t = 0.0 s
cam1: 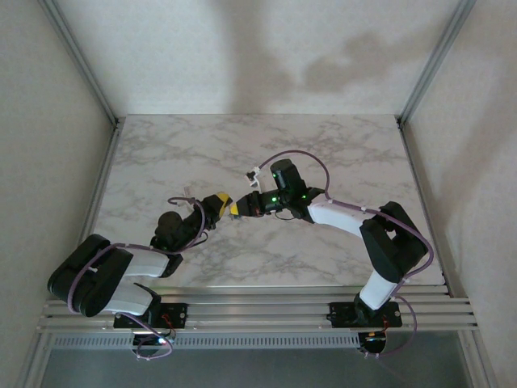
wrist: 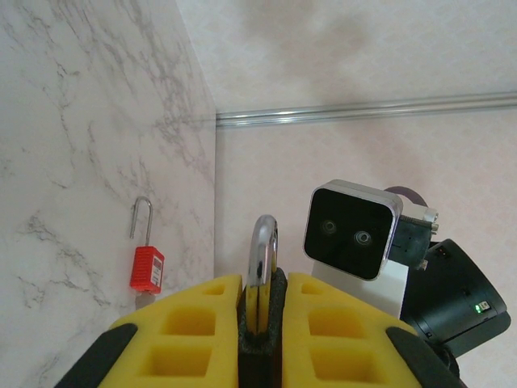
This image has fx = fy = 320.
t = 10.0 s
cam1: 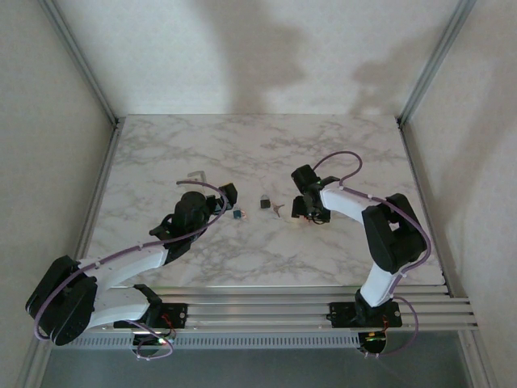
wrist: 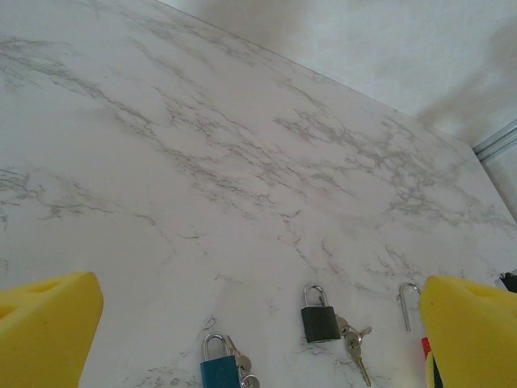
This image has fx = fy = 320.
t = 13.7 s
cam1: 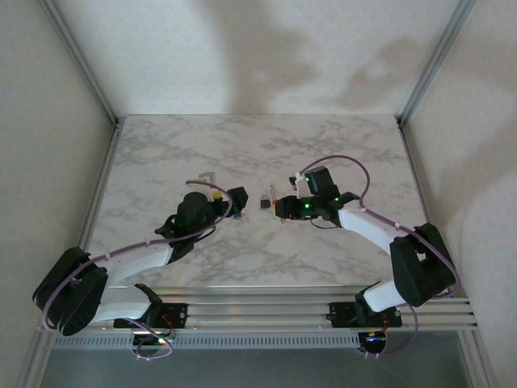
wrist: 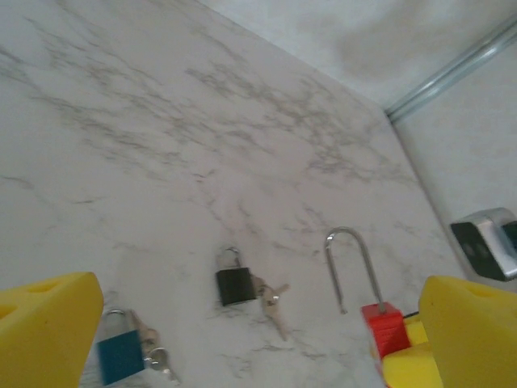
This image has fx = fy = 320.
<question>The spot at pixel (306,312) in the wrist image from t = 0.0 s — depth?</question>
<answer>7.1 centimetres</answer>
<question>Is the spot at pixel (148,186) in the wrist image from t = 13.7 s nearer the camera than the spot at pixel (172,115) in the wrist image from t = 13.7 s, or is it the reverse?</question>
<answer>The spot at pixel (148,186) in the wrist image from t = 13.7 s</answer>
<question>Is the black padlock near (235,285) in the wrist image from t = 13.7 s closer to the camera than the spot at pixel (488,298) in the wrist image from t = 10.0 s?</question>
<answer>No</answer>
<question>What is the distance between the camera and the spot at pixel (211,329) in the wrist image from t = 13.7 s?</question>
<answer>24.1 centimetres</answer>
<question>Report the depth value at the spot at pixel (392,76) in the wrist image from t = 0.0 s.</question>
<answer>75.3 centimetres</answer>
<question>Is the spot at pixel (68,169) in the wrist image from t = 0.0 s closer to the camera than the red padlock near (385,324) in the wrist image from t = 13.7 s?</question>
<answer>No</answer>
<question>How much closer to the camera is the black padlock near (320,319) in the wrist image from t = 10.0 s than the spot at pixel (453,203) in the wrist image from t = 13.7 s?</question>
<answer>41.5 centimetres</answer>
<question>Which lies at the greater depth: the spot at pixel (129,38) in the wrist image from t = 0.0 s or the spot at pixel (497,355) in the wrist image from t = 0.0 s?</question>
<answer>The spot at pixel (497,355) in the wrist image from t = 0.0 s</answer>
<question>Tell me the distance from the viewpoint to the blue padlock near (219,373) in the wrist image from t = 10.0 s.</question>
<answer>21.3 centimetres</answer>
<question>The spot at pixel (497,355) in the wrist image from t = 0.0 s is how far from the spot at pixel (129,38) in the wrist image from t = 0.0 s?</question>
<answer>92.6 centimetres</answer>
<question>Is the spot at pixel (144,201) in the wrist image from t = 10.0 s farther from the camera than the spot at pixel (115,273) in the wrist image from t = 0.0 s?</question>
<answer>No</answer>
